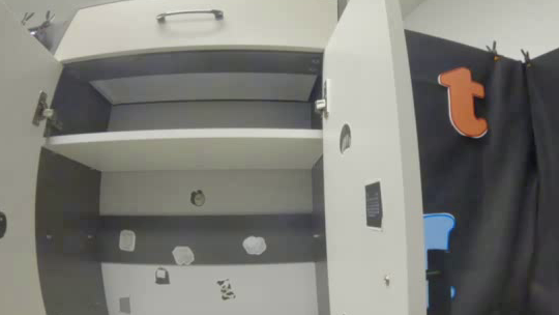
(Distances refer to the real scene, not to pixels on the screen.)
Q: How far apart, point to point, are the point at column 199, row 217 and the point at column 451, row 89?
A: Around 0.858 m, point to point.
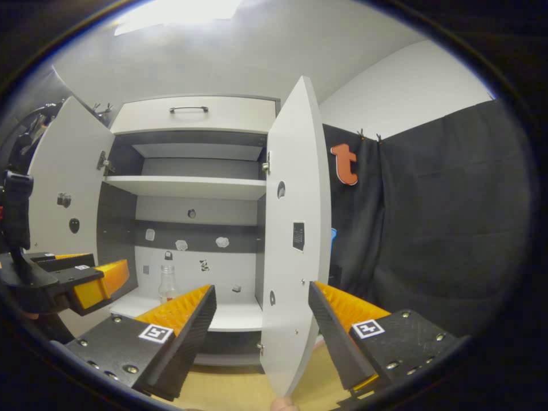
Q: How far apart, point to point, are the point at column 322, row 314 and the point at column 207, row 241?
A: Around 0.619 m, point to point.
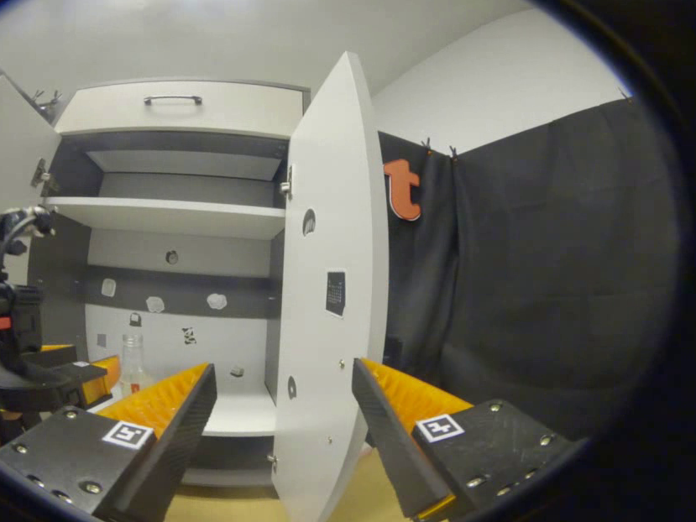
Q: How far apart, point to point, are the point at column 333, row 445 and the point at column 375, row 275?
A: Around 0.184 m, point to point.
